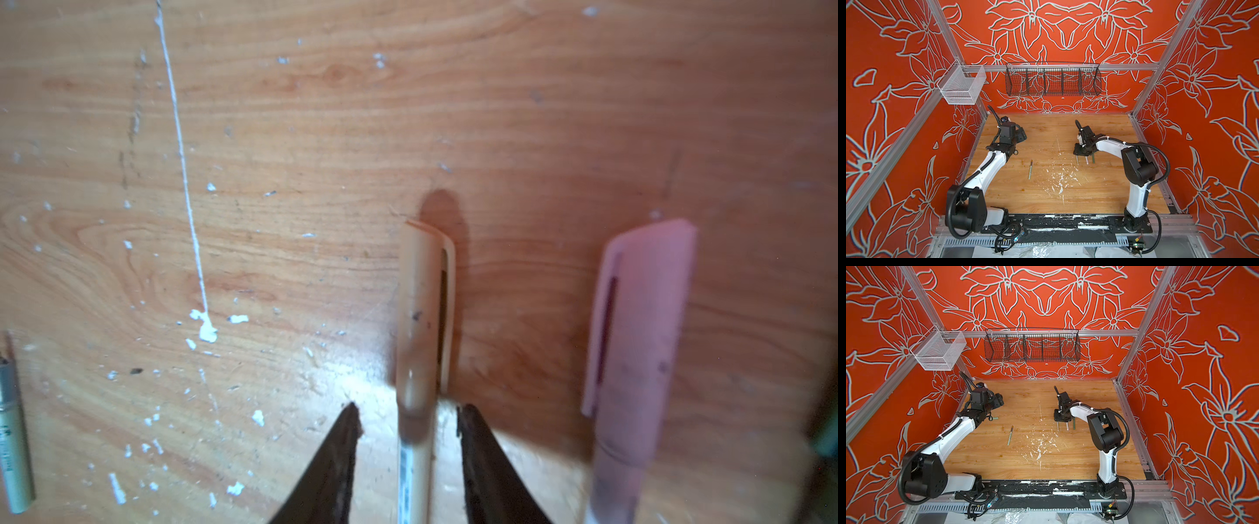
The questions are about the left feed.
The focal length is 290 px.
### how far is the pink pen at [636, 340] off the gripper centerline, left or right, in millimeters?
57 mm right

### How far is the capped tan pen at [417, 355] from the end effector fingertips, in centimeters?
2.2 cm

